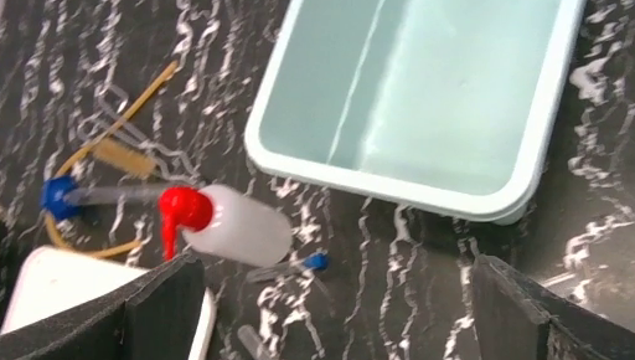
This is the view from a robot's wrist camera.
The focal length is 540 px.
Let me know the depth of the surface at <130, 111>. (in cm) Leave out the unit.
69.7
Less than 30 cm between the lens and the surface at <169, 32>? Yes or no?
No.
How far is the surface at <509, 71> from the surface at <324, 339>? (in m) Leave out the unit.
0.298
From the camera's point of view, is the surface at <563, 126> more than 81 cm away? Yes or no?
No.
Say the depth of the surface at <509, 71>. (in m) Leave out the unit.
0.481
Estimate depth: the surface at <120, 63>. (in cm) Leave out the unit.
73.7
